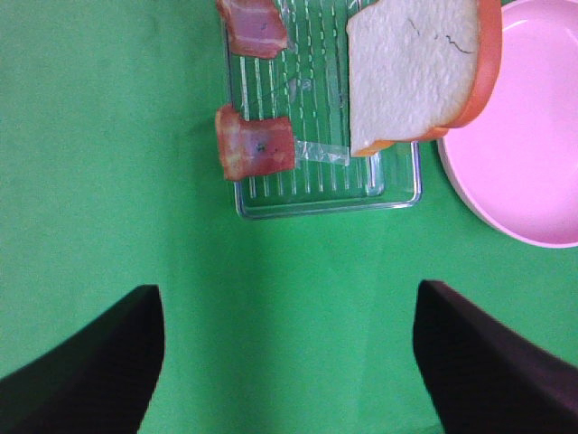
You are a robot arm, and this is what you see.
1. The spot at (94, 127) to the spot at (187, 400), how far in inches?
8
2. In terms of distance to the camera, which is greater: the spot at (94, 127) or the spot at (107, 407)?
spot at (94, 127)
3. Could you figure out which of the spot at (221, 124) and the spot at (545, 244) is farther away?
spot at (545, 244)
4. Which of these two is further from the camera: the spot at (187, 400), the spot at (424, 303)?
spot at (187, 400)
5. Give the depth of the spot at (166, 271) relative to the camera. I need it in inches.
13
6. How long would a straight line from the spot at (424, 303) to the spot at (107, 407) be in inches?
3
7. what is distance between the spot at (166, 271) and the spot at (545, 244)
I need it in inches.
12
